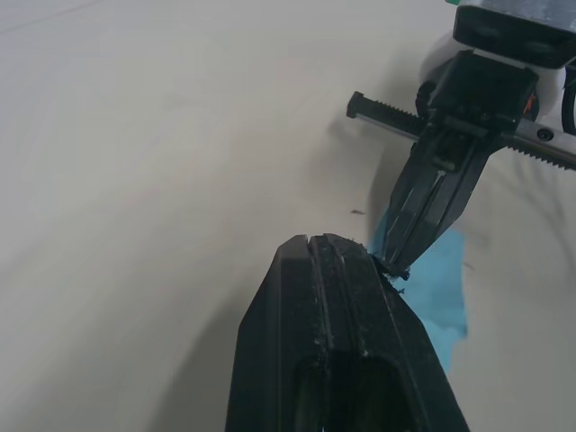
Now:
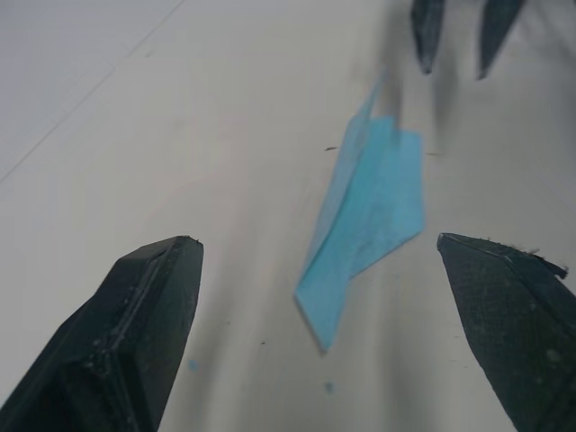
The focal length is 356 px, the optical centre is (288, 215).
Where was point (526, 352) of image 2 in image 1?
on the gripper
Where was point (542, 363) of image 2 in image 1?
on the gripper
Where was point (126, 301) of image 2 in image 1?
on the gripper
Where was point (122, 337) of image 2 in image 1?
on the gripper
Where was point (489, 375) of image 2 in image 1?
on the gripper
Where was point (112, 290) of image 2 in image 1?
on the gripper
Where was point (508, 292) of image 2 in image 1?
on the gripper
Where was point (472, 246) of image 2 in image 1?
on the gripper
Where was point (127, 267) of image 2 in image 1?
on the gripper
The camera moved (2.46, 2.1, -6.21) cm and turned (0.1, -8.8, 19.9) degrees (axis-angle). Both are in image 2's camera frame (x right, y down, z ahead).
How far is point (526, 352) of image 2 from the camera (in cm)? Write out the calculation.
Same point in image 1: it moves with the camera, so can't triangulate
Estimated depth ≈ 6.5 cm
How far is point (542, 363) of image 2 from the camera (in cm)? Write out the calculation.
Same point in image 1: it moves with the camera, so can't triangulate
Estimated depth ≈ 6.1 cm
